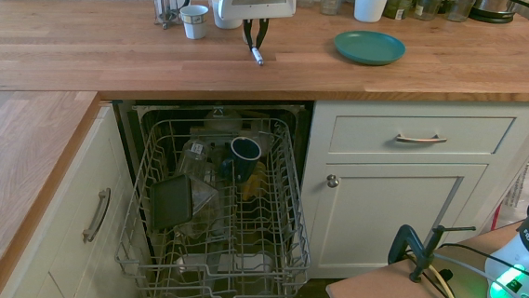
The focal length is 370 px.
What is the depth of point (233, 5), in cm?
91.9
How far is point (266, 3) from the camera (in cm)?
93.0
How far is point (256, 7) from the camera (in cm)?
93.3
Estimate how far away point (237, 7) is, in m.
0.93
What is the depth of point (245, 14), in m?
0.94
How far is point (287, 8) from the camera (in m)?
0.95
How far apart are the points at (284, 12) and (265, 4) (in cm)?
5.7
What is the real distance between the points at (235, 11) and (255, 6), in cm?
5.1
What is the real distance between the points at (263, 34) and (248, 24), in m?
0.05
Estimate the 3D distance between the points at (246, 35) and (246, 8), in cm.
7.9
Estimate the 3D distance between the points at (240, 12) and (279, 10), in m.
0.10
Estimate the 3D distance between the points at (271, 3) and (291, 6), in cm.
5.3
